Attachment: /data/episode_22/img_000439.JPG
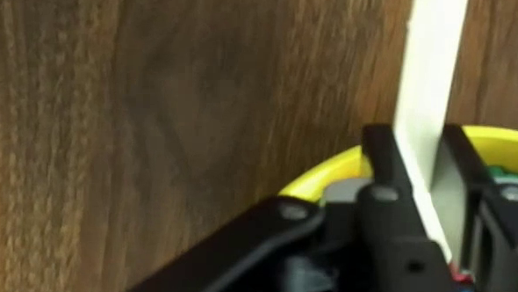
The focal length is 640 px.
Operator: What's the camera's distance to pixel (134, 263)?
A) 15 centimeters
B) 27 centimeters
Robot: B
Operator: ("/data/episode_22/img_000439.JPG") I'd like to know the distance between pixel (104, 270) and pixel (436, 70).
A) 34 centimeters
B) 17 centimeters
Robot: B
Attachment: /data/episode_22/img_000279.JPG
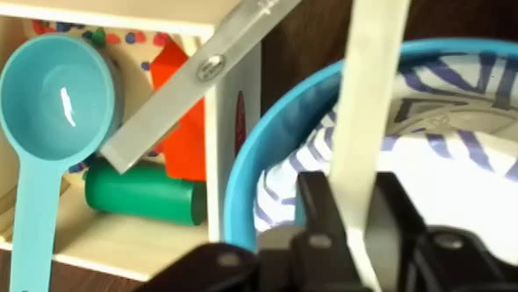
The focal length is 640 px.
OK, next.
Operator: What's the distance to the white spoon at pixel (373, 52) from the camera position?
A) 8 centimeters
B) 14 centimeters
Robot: B
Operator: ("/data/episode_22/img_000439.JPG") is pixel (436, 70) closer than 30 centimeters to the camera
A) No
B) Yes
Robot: B
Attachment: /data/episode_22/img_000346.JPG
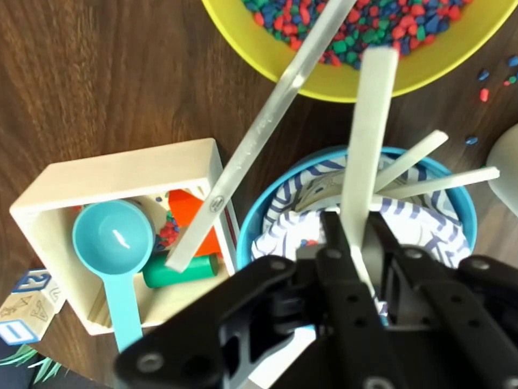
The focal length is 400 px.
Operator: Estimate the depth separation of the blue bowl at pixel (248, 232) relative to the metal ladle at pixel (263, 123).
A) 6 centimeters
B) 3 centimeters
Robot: A
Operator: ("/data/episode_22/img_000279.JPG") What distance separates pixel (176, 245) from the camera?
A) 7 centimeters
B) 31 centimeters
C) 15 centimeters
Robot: B
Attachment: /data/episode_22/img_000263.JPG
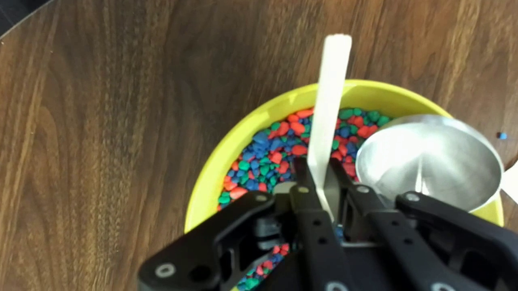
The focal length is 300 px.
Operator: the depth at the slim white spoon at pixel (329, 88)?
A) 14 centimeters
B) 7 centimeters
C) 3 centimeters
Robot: A
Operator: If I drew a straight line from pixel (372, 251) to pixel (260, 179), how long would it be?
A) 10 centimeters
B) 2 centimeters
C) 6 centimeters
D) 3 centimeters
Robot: A
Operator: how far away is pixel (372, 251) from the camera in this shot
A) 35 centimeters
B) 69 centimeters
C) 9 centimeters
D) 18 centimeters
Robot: C
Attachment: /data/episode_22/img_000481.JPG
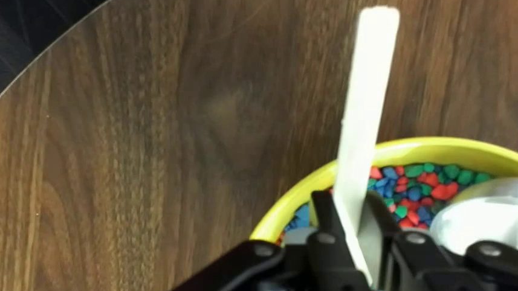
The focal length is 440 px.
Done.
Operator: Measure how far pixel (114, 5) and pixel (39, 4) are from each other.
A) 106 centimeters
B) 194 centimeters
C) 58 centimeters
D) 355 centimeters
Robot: A
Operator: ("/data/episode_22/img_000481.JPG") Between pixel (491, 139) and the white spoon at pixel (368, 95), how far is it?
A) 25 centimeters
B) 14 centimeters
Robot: B
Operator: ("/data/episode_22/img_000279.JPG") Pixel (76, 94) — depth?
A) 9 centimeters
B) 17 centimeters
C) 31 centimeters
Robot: C
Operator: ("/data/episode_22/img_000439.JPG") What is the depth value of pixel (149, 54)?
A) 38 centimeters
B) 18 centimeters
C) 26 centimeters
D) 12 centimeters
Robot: C
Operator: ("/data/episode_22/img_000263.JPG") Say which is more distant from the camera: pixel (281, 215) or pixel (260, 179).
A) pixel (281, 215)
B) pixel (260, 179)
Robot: B
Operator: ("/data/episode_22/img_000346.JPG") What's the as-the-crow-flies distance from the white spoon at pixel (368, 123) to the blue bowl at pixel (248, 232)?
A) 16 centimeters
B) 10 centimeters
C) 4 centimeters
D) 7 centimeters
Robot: A
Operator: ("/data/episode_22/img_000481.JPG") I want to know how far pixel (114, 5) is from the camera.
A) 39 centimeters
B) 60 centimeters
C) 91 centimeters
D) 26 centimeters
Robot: D
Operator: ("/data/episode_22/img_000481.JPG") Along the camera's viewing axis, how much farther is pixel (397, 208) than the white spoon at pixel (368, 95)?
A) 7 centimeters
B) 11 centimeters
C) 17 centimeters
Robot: A
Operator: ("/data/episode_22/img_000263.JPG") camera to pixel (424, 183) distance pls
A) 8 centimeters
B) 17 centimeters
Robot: B
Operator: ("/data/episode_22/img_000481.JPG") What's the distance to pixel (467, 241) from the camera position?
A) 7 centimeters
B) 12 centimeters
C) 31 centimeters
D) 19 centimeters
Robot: D
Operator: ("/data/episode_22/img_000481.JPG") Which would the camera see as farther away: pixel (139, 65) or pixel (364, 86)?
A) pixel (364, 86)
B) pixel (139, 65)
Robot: B
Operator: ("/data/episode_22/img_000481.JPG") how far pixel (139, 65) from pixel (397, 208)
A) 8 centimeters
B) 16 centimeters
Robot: B
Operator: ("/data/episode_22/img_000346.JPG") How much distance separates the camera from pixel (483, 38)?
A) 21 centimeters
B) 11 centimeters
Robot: A
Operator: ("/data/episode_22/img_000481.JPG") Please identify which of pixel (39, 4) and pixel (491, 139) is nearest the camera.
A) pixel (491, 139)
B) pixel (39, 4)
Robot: A
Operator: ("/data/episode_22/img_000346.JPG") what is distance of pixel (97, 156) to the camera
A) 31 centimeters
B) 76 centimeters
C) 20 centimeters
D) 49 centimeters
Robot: A
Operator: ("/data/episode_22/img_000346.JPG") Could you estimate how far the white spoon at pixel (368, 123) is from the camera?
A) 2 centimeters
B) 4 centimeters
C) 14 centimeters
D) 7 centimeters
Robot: C
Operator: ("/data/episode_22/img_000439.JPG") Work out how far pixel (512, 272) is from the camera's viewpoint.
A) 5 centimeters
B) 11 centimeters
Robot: B
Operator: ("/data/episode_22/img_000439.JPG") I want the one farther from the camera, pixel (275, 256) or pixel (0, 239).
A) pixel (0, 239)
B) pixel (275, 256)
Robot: A
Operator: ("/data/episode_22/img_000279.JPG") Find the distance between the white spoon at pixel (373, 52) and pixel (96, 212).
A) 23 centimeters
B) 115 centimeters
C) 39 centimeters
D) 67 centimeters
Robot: A
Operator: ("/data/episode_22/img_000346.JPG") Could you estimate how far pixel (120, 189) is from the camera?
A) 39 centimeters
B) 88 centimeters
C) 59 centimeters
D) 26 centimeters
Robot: D
